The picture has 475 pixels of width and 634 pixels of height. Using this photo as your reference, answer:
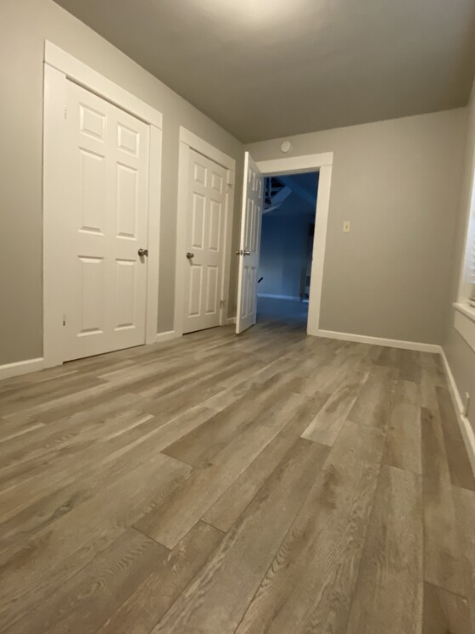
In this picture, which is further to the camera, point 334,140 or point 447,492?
point 334,140

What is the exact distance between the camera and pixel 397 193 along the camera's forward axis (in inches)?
115

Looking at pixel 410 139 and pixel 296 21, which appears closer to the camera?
pixel 296 21

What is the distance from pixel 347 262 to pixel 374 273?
31 centimetres

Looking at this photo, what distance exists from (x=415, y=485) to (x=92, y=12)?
3.08m

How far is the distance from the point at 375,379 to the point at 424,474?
1.01 meters

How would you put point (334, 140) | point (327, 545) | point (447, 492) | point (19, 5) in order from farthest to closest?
point (334, 140)
point (19, 5)
point (447, 492)
point (327, 545)

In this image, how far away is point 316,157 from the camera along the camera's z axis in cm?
325

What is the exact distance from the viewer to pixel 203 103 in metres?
2.84

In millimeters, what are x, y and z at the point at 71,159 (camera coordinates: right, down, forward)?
(-1114, -1066, 2017)

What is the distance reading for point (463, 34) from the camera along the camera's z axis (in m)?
1.74

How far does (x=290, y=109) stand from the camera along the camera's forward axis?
111 inches

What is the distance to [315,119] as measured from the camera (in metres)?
2.97

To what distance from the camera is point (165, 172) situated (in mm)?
2697

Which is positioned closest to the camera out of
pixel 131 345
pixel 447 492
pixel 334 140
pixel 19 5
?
pixel 447 492

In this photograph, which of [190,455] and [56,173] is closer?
[190,455]

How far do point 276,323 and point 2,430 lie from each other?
3.22 metres

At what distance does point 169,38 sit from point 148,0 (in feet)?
0.97

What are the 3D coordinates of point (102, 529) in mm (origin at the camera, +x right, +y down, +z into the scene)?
(-359, 563, 850)

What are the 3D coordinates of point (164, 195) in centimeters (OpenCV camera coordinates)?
(-67, -112, 272)

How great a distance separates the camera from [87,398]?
5.34ft

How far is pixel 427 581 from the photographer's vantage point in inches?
28.5

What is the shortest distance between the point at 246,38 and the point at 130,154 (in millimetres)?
1177
